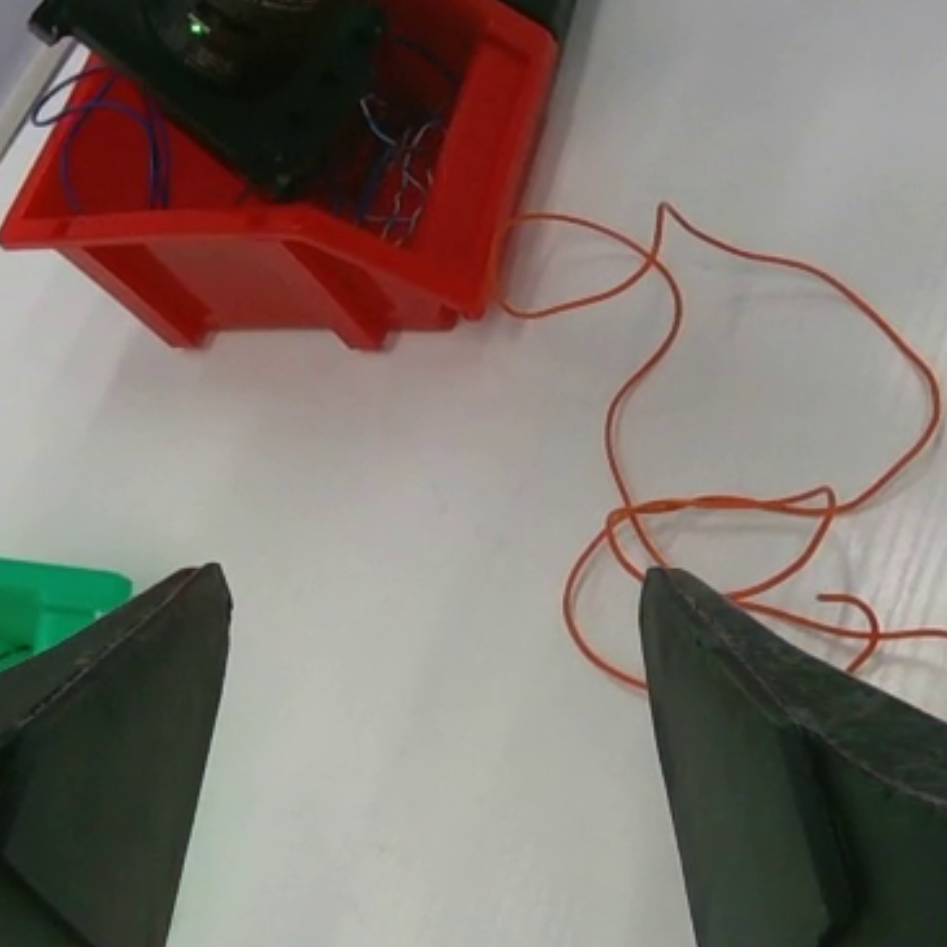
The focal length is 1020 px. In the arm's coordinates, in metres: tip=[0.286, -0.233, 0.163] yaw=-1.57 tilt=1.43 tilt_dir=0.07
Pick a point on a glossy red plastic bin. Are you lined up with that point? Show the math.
Glossy red plastic bin: at (224, 258)
Spot straight below the gripper: (692, 791)
Offset right in the image ≈ -0.128 m
Offset up in the image ≈ 0.181 m
Image right, in the arm's axes = (cos(yaw), sin(yaw)) = (cos(-1.57), sin(-1.57)) = (0.001, -1.000)
Image up, in the arm's axes = (-sin(yaw), cos(yaw)) = (1.000, 0.001)
Move = offset right × image right + offset up × image up = -0.128 × (0.001, -1.000) + 0.181 × (1.000, 0.001) = (0.181, 0.128) m
Goal = tip + move = (0.286, -0.233) + (0.181, 0.128) = (0.467, -0.105) m
Distance to move = √(0.181² + 0.128²) = 0.222 m
Lined up (within 0.02 m)? 0.222 ≥ 0.02, so no
